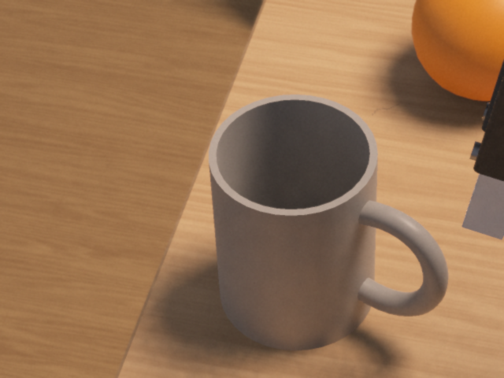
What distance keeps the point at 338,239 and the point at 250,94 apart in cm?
16.7

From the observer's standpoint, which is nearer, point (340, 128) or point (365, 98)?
point (340, 128)

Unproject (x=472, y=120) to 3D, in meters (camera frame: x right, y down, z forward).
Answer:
(0.103, -0.032, 0.753)

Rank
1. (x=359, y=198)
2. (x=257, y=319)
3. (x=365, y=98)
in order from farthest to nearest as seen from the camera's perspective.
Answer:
(x=365, y=98) > (x=257, y=319) > (x=359, y=198)

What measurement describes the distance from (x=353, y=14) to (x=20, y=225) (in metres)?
1.210

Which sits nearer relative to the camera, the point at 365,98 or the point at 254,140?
the point at 254,140

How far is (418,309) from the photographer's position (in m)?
0.639

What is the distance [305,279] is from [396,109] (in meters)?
0.155

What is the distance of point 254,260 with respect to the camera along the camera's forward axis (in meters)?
0.630

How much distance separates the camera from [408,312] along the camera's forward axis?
25.35 inches

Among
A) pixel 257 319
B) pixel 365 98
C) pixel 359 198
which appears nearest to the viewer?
pixel 359 198

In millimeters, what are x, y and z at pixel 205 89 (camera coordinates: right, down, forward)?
(-62, -131, 2116)

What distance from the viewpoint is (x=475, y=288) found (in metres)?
0.684

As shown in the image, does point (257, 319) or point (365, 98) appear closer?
point (257, 319)

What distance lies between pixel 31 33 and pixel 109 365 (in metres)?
0.587

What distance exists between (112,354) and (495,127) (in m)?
1.488

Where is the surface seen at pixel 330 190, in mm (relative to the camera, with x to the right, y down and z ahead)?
(33, 1, 680)

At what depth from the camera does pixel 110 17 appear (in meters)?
2.222

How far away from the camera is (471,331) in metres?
0.668

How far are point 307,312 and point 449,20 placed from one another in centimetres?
16.0

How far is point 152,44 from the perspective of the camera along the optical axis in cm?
218.1

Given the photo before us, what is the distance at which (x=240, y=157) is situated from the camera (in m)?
0.659

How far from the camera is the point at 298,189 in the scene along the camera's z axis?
2.249 feet
